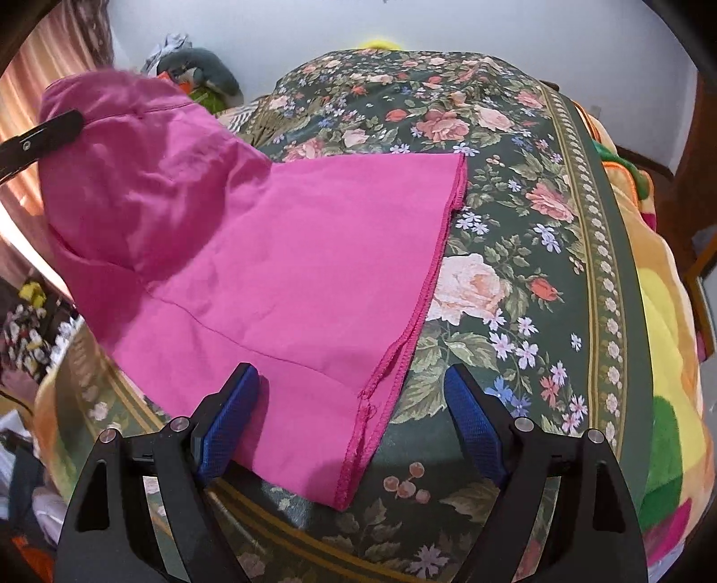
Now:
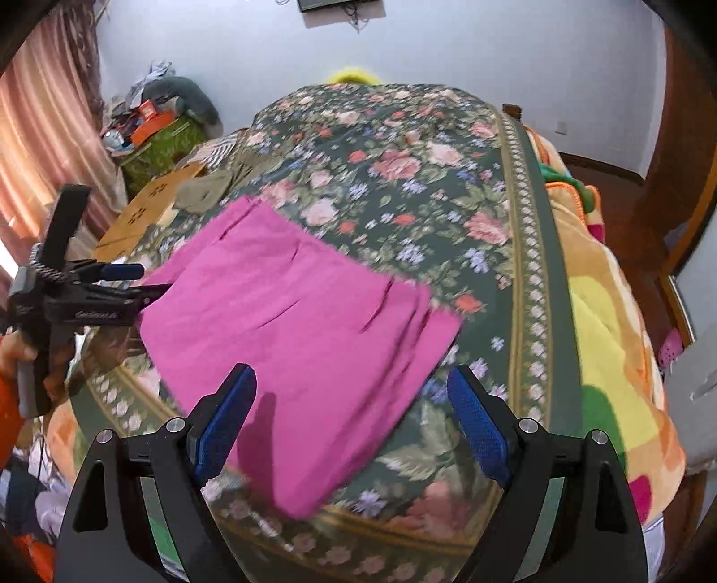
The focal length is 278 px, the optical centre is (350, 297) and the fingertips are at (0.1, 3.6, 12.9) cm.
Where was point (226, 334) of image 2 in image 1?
[247, 318]
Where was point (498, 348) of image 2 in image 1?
[576, 348]
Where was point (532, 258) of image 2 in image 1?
[600, 242]
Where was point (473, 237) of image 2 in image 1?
[538, 210]
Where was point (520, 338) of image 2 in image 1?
[596, 337]
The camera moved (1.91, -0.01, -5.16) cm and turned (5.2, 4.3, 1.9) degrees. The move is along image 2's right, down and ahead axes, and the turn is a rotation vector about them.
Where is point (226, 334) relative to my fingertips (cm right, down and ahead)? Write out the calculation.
Match in image 1: (247, 318)
Lens distortion: small
Corrected for the turn = (247, 318) rotated by (-5.2, -4.3, -1.9) degrees = (222, 349)
Shift in y = 349 - 334 = 15 px
Pixels from centre = 349 - 297 = 52 px
Depth = (focal length · move down - pixels from centre · move ahead) / shift = (278 · (-0.01) - 52 · (-5.16)) / 15 = (-2.78 - (-268.32)) / 15 = 265.54 / 15 = 17.7 cm
Right of the camera ≈ -8.5 cm
Down from the camera ≈ 2.5 cm
Offset = (right, down, depth) - fingertips = (-8.5, 2.5, 17.7) - (0.1, 3.6, 12.9) = (-8.6, -1.1, 4.8) cm
Between the fingers? no
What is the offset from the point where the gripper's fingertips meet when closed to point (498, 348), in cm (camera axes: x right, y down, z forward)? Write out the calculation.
Match in image 1: (576, 348)
Lens distortion: too large to triangulate
Depth ≈ 18.1 cm
Right of the camera ≈ 10.8 cm
Down from the camera ≈ 3.7 cm
Offset = (right, down, depth) - fingertips = (10.8, 3.7, 18.1) - (0.1, 3.6, 12.9) = (10.7, 0.1, 5.2) cm
Between the fingers? no
